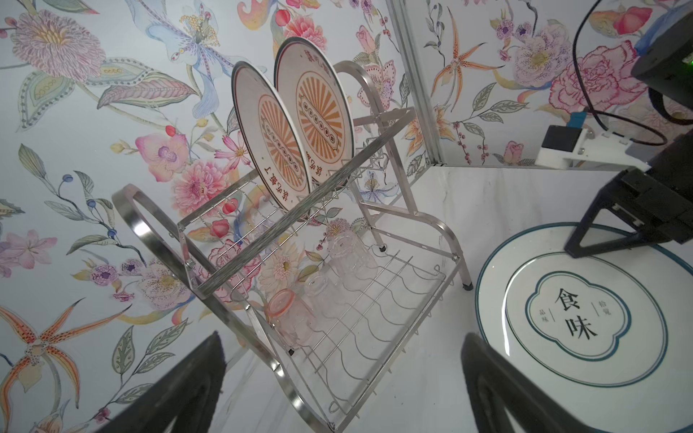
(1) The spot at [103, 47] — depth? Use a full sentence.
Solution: The estimated depth of the spot at [103, 47] from the camera is 41cm.
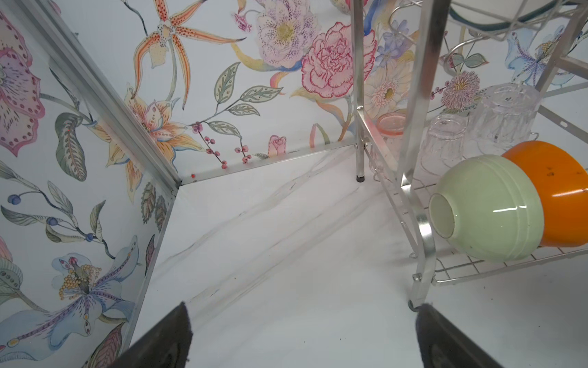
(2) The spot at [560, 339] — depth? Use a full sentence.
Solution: The estimated depth of the spot at [560, 339] from the camera is 25cm.
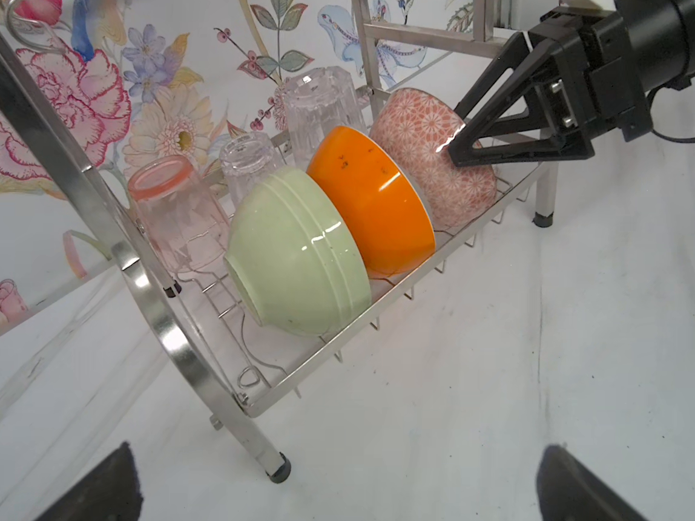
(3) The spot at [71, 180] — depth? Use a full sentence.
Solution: The estimated depth of the spot at [71, 180] from the camera is 19cm.
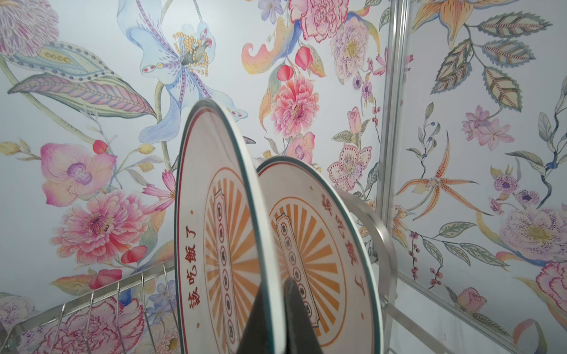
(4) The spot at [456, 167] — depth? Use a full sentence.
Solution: The estimated depth of the spot at [456, 167] from the camera is 56cm.
